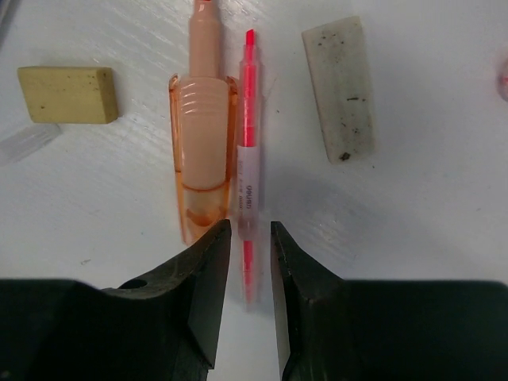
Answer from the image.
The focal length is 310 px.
A gripper closing on the tan eraser seen at x=60, y=94 needs an opening of about 0.022 m.
In this image, the depth of the tan eraser seen at x=60, y=94 is roughly 0.123 m.
The picture puts the pink marker seen at x=248, y=180 at a depth of 0.144 m.
